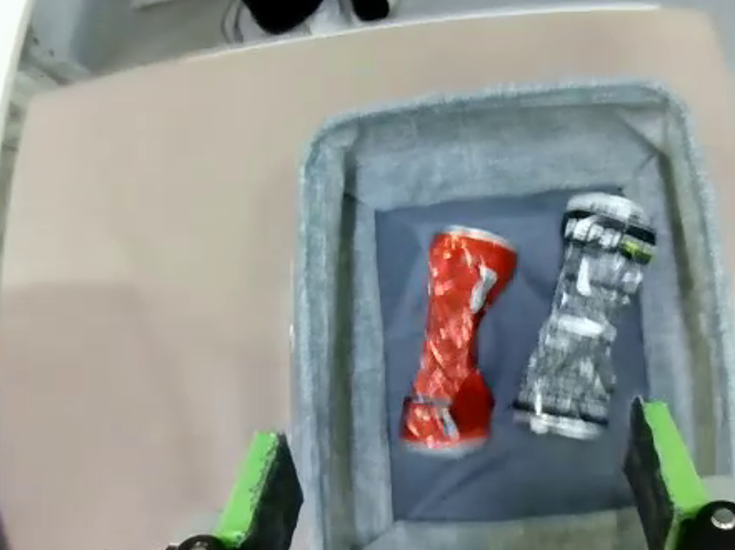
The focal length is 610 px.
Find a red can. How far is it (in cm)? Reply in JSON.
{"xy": [450, 359], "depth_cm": 32.3}
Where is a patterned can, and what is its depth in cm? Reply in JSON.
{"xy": [584, 317], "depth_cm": 30.9}
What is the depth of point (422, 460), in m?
0.35
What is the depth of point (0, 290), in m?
0.47
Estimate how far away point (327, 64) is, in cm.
44.1
